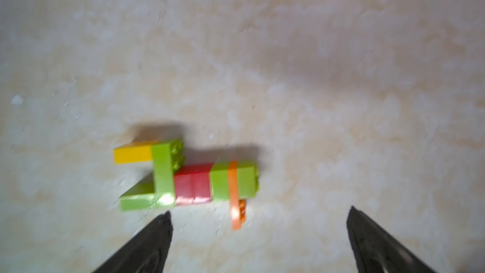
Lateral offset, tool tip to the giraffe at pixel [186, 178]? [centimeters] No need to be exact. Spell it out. left by eight centimetres
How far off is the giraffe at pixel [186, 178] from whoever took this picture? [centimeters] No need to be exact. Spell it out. twenty centimetres
